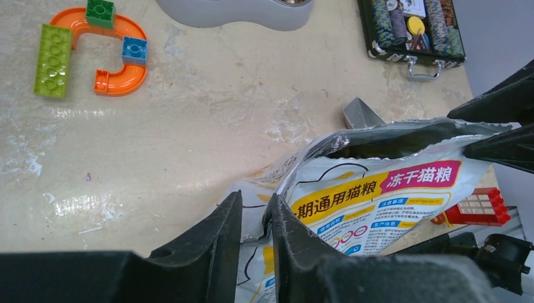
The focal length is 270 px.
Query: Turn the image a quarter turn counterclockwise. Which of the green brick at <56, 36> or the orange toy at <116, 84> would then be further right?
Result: The orange toy.
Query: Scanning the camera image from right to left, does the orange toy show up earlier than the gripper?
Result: No.
